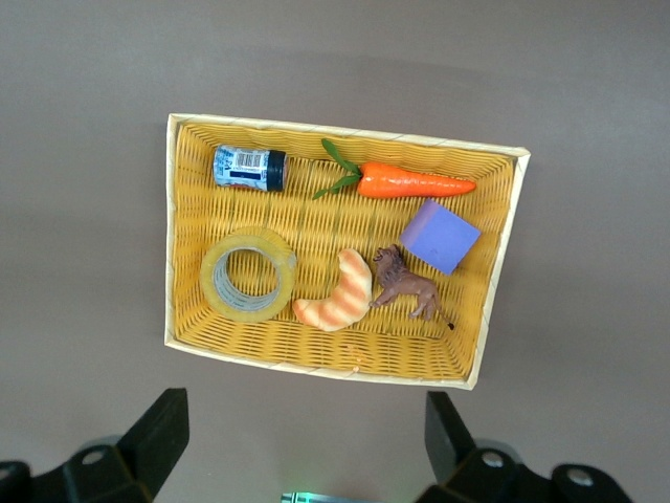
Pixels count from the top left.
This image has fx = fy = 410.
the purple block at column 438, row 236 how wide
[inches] About 2.9 in.
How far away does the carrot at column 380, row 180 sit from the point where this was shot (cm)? About 46.5 cm.
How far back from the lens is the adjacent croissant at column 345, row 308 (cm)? About 50.4 cm.
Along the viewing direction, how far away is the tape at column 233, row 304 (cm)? About 49.4 cm.
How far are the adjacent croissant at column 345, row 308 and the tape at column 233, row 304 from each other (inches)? About 5.4 in.
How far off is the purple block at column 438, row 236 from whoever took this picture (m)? About 0.459 m.
